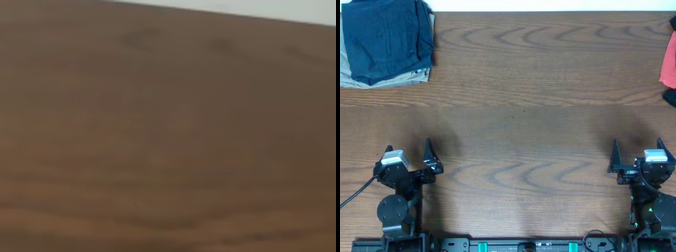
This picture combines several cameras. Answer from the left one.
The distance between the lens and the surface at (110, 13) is 0.58 m.
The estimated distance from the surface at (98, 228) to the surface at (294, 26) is 0.37 m.
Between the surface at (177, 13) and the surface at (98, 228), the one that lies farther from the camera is the surface at (177, 13).
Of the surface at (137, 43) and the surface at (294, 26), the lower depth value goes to the surface at (137, 43).
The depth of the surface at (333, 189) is 0.39 m.
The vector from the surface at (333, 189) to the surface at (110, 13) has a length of 0.30 m.
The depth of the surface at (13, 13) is 0.55 m.
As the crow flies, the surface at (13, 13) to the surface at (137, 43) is 0.13 m.
